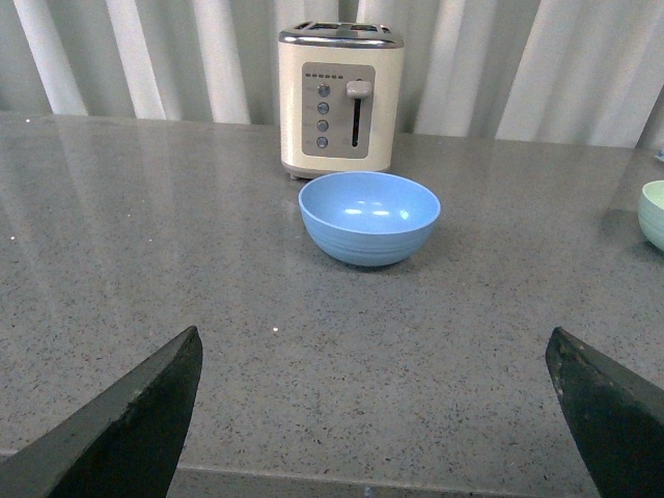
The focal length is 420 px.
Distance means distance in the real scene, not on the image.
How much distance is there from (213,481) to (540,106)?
0.794 meters

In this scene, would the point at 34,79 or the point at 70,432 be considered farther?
the point at 34,79

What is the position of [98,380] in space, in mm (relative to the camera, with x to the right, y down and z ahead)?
(-155, 83, 272)

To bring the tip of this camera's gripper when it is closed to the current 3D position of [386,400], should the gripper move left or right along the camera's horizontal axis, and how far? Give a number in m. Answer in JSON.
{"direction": "right", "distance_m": 0.026}

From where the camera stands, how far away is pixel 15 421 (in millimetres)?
244

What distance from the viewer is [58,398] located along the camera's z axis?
25.8cm

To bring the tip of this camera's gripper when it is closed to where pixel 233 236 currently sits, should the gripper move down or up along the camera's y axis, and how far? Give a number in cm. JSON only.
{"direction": "up", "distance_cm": 4.2}

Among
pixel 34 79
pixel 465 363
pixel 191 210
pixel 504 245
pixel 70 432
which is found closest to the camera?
pixel 70 432

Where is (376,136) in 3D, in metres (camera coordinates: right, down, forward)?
(0.055, -0.148, 0.515)

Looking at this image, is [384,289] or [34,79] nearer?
[384,289]

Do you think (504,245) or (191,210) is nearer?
(504,245)

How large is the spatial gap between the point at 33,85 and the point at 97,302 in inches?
28.19

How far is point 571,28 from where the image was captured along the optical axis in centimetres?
67.5

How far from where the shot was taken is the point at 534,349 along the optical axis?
309 millimetres

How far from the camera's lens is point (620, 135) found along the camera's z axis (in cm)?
76.5

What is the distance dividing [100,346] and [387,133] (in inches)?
15.50

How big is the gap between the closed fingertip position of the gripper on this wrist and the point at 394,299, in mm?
260

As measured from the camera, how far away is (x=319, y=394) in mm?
267

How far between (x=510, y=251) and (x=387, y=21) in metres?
0.472

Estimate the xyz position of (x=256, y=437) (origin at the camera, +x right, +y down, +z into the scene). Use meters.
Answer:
(-0.044, 0.106, 0.240)

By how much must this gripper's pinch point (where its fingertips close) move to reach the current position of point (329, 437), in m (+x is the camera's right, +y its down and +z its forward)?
(-0.010, 0.085, 0.140)

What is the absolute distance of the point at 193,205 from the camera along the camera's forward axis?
50.4 centimetres

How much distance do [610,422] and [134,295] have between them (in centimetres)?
35.0

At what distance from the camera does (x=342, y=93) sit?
485 millimetres

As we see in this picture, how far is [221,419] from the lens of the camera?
0.817 ft

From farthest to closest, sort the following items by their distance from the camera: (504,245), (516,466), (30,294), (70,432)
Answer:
(504,245) → (30,294) → (516,466) → (70,432)

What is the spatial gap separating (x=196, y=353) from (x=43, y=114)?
3.253 ft
